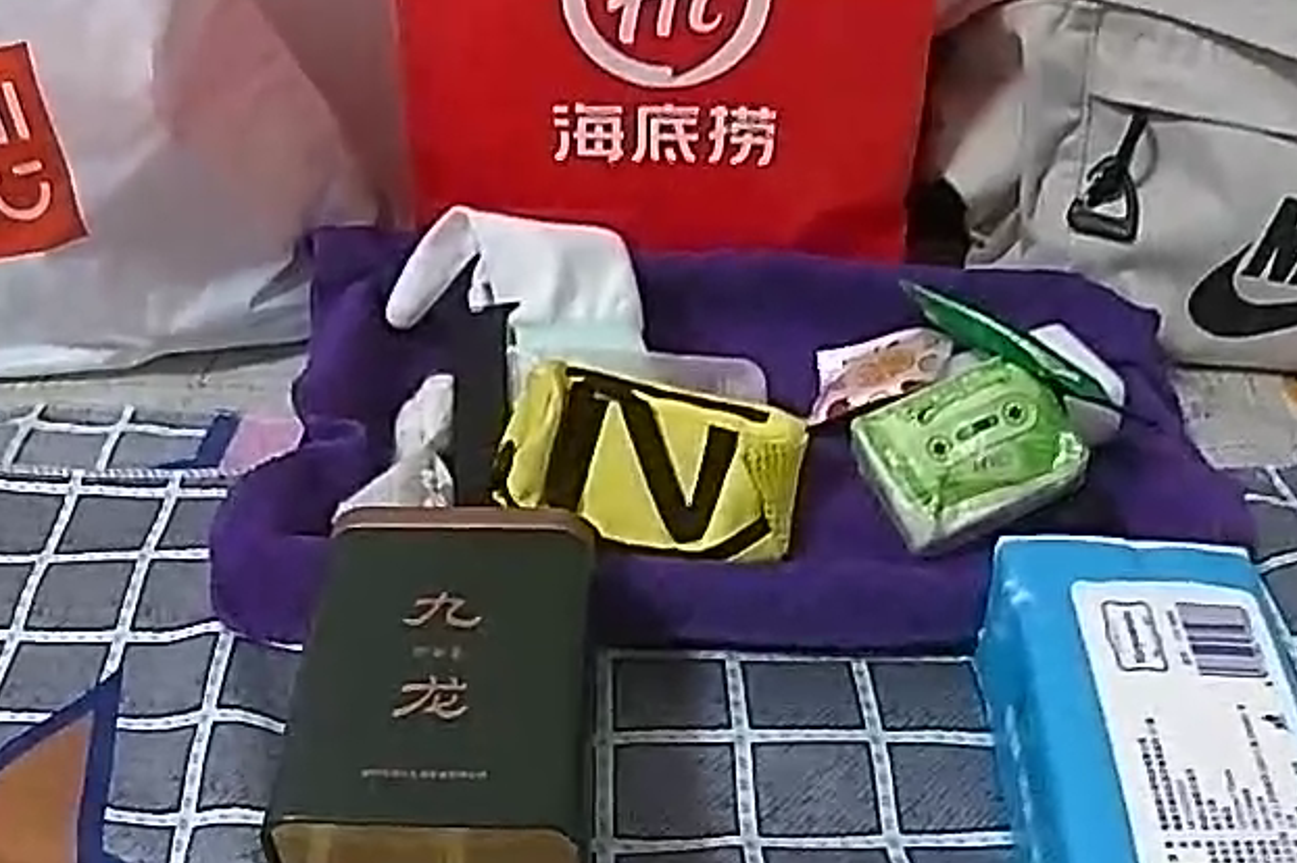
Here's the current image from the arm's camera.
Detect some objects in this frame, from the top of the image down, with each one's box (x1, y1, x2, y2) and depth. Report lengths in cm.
1. purple towel: [211, 227, 1251, 652]; 40.8 cm
2. green wipes pack: [851, 359, 1088, 557]; 45.0 cm
3. yellow and black package: [496, 361, 807, 563]; 45.9 cm

